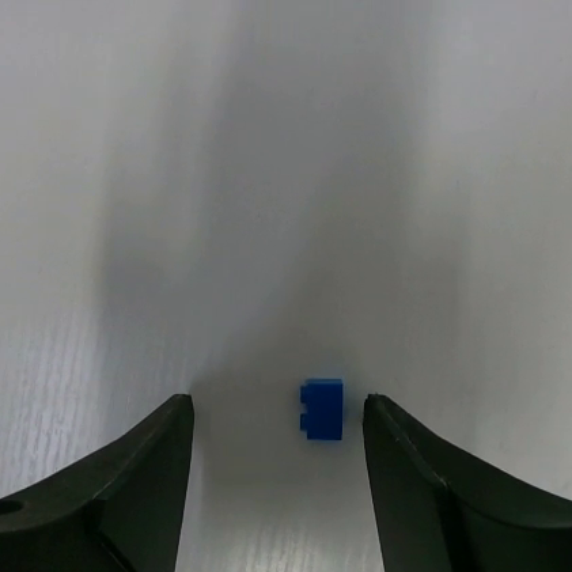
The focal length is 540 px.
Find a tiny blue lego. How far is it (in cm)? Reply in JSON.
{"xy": [321, 393], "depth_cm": 14.7}
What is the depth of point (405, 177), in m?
0.145
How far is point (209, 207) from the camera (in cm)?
14.6
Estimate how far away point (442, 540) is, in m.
0.077
